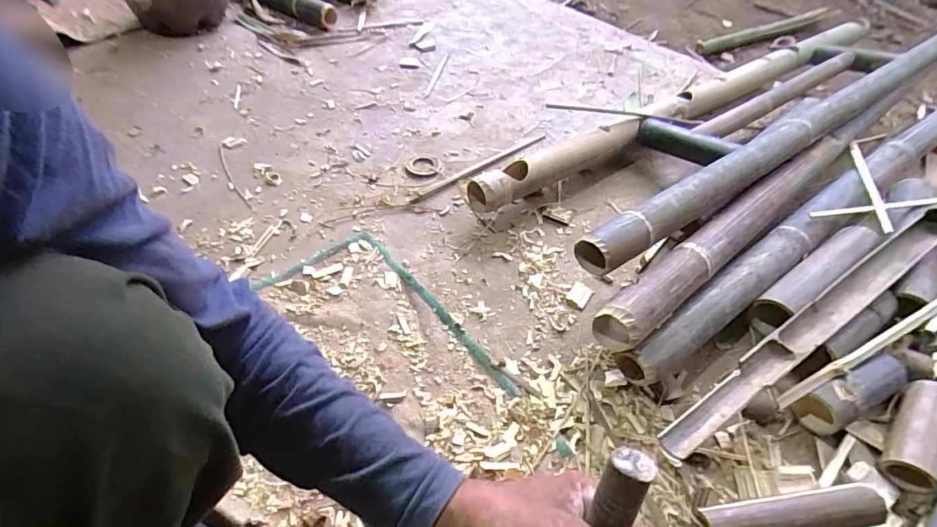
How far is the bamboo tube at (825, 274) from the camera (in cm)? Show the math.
Edges: (759, 319), (872, 225)
Actual size ≈ 23.2 cm
Apparent size = √((872 − 759)² + (319 − 225)²) = 147 px
Focal length ≈ 460 px
Distance = focal length × actual size ÷ apparent size = 460 × 23.2 ÷ 147 = 72.6 cm
